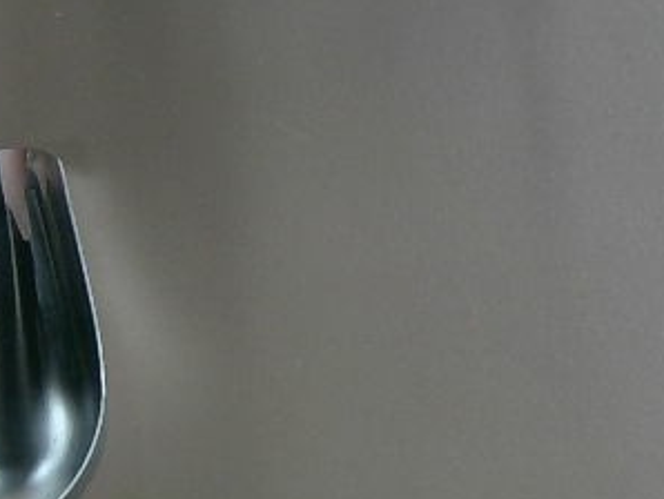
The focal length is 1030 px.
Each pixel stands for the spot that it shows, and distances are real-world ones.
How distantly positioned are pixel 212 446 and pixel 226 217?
0.279 feet

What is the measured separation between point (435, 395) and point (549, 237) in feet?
0.236

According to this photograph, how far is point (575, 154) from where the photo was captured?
0.380 m

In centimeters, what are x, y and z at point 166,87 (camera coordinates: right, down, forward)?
(-6.2, -6.1, 39.8)

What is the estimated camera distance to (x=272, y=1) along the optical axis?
0.399m

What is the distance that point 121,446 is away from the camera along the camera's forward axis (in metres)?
0.381

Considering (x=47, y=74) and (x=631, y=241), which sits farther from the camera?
(x=47, y=74)

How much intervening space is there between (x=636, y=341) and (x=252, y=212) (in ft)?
0.489

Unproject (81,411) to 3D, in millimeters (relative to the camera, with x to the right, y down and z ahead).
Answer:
(-87, 57, 364)

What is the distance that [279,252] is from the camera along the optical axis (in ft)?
1.263

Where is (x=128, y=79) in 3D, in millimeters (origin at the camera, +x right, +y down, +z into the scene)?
(-77, -64, 399)

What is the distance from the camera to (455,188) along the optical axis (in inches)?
15.05

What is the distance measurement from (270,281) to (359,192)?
0.047m

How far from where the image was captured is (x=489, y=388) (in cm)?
37.1

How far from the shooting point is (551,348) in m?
0.371

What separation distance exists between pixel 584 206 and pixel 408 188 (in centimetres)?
6.6

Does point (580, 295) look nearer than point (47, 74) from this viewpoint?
Yes

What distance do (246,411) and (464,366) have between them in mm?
82

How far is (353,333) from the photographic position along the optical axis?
1.241 ft

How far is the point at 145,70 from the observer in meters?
0.399
